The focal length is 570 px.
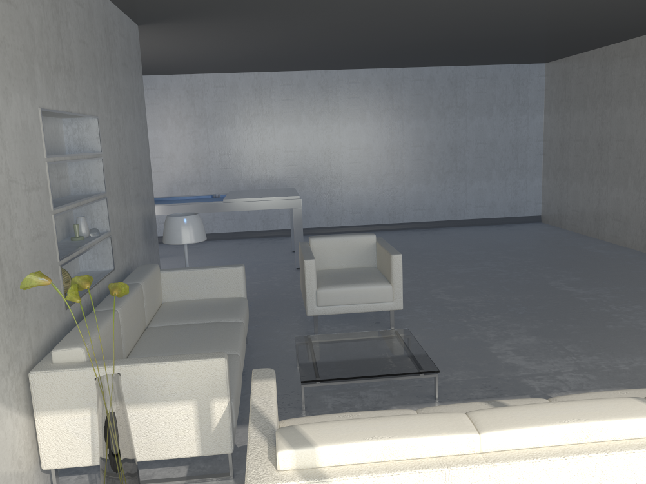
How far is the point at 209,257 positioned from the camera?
7564 millimetres

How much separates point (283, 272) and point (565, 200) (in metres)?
4.64

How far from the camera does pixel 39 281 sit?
6.72ft

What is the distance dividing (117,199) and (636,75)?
6.06 metres

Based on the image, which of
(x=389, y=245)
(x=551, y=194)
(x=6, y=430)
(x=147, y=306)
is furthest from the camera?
(x=551, y=194)

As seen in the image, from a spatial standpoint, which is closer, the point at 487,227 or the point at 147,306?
the point at 147,306

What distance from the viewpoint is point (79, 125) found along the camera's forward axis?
3578 mm

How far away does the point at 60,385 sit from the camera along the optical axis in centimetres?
235

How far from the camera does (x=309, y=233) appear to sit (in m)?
8.99

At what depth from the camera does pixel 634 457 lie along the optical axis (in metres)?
1.58

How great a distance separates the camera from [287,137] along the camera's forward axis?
8715mm

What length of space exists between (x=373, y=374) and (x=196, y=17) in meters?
3.28

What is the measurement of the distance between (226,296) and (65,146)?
1.47m

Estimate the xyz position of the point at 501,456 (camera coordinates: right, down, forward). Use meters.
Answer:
(0.49, 0.59, 1.58)

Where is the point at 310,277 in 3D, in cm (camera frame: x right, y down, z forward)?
(-9, 27, 430)

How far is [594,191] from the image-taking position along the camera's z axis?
774 cm

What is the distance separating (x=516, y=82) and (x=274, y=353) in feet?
22.2

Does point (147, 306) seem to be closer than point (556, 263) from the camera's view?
Yes

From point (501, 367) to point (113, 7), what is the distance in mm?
3662

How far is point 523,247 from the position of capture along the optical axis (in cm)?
735

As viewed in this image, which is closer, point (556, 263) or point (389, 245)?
point (389, 245)

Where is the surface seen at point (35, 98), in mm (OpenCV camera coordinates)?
(-1322, -660, 2629)

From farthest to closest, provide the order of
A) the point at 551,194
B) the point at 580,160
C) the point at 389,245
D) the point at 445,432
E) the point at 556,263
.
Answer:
the point at 551,194, the point at 580,160, the point at 556,263, the point at 389,245, the point at 445,432
